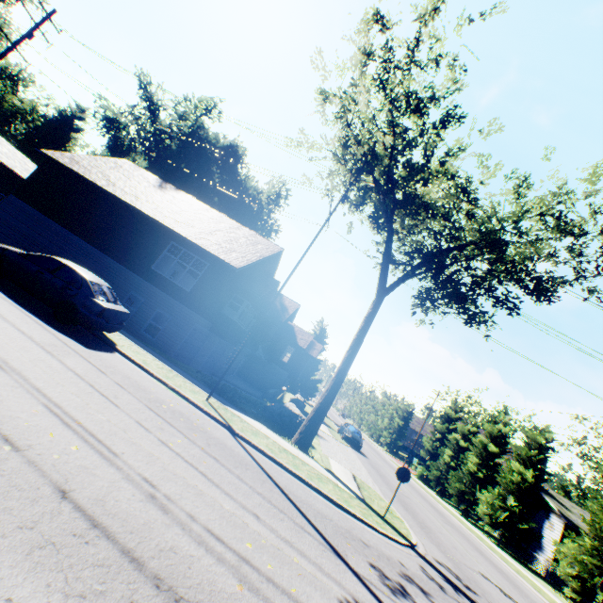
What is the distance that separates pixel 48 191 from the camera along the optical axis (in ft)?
64.4

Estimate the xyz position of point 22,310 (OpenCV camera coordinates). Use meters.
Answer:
(-7.76, 0.25, 8.38)

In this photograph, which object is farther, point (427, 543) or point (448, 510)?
point (448, 510)

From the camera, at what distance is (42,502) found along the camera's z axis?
317 centimetres

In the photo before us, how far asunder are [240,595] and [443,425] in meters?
44.8

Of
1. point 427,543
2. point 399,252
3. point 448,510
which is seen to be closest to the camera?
point 427,543

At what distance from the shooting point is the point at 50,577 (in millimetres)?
2559

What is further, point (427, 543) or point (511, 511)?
point (511, 511)

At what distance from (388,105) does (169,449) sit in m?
17.6

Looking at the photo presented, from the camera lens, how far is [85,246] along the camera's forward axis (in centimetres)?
1856

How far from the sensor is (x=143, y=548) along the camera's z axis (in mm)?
3391

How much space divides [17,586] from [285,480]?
6.86 m

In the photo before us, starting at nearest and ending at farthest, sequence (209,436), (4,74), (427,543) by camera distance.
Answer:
(209,436), (427,543), (4,74)

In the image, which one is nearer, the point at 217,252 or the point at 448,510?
the point at 217,252

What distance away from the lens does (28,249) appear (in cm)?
1856

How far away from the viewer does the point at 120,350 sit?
10320 millimetres

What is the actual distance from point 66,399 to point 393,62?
17.3 metres

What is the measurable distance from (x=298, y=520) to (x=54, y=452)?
4.87 meters

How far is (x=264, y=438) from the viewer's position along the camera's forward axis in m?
10.8

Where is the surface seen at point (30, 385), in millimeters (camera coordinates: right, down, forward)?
(-4576, 1425, 5094)

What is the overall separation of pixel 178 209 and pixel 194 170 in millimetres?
23120

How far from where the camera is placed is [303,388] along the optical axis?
53438 millimetres

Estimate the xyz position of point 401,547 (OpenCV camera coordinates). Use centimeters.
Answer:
(297, 728, 891)
